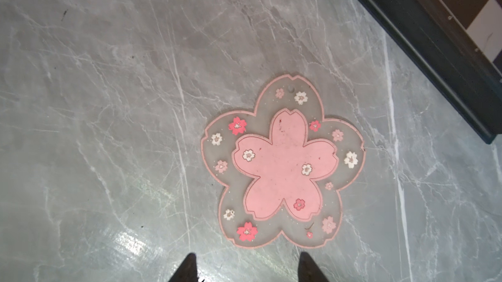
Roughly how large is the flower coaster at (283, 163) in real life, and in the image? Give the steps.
Real span ≈ 15.0 cm
Edge pixels: (218, 215), (352, 126)
Span in pixels = sqrt((352 - 218)^2 + (215 - 126)^2) = 161 px
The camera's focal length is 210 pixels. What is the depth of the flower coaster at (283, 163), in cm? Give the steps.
Distance from the camera = focal length * real span / span in pixels = 210 * 15.0 / 161 = 19.6 cm
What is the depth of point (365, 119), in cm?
20.4
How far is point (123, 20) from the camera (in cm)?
17.1
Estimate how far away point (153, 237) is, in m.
0.184
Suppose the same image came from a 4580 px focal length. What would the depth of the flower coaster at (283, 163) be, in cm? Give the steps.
Distance from the camera = focal length * real span / span in pixels = 4580 * 15.0 / 161 = 426.7 cm
